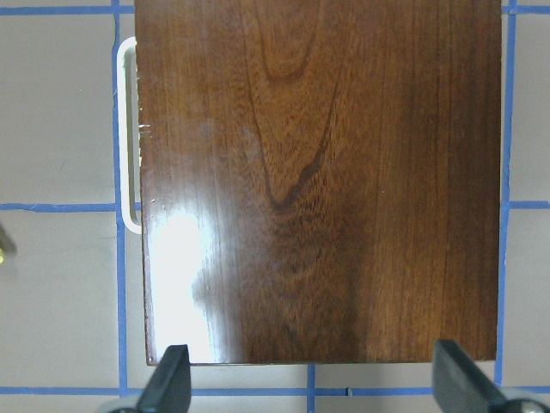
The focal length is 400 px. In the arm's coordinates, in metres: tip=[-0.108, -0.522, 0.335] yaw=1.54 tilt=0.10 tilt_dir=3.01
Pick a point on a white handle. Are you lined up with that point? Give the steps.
White handle: pixel (126, 51)
Where the gripper would land: (294, 284)
Gap right in the picture ≈ -0.140 m
Gap up in the picture ≈ 0.196 m
Picture right, in the arm's axes = (cos(yaw), sin(yaw)) = (cos(1.54), sin(1.54)) = (0.031, 1.000)
Picture up, in the arm's axes = (-sin(yaw), cos(yaw)) = (-1.000, 0.031)
Move = gap right · picture right + gap up · picture up = -0.140 · (0.031, 1.000) + 0.196 · (-1.000, 0.031) = (-0.200, -0.134) m
New position = tip + move = (-0.108, -0.522) + (-0.200, -0.134) = (-0.308, -0.656) m
Distance to move = √((-0.200)² + (-0.134)²) = 0.241 m
Lined up (within 0.02 m)? 0.241 ≥ 0.02, so no
